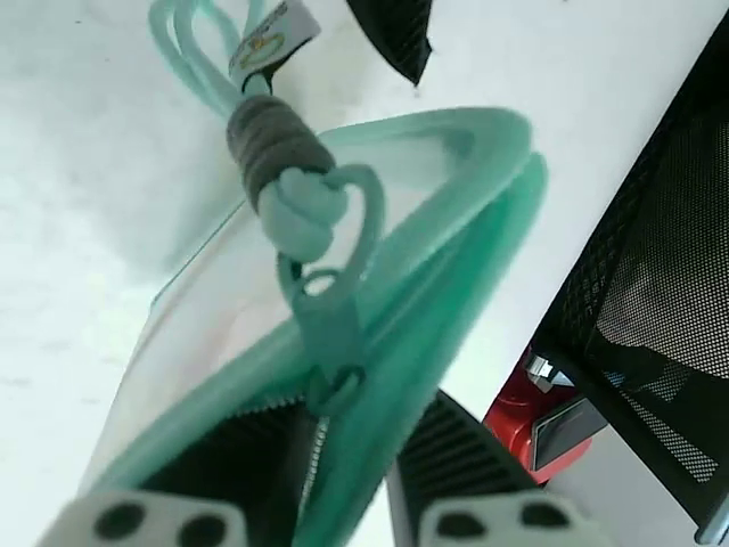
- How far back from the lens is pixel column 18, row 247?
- 25 cm
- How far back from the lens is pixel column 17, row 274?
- 26 cm
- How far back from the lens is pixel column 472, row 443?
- 10 cm
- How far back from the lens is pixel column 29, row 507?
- 33 cm
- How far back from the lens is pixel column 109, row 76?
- 24 cm
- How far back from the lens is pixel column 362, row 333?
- 12 cm
